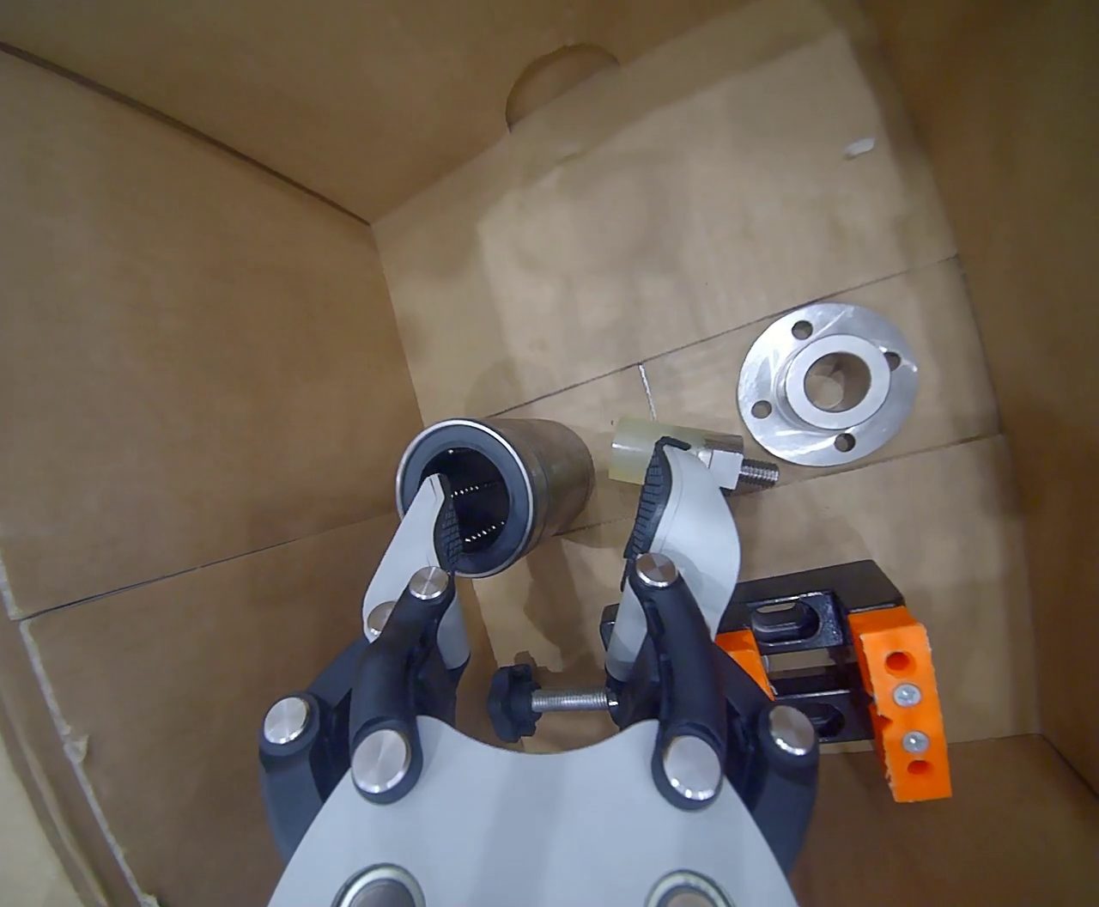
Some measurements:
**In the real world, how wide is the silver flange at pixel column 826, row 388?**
2.3 inches

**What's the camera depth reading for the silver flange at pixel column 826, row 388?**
5.8 inches

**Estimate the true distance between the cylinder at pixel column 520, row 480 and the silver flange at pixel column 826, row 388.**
4.6 inches

